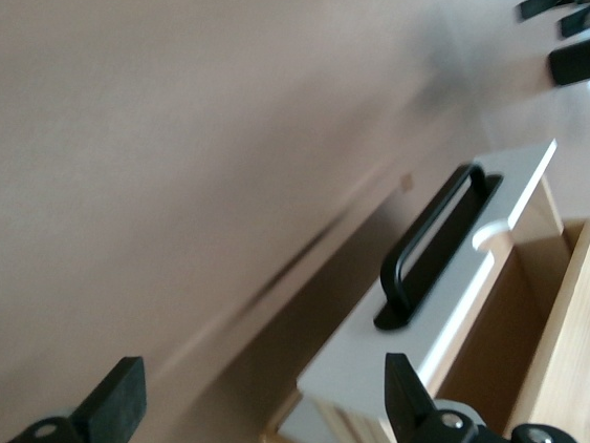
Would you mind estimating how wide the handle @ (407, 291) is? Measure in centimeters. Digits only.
3.9
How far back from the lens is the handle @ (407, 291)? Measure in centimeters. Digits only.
28.8
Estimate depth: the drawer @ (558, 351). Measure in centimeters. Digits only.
31.1
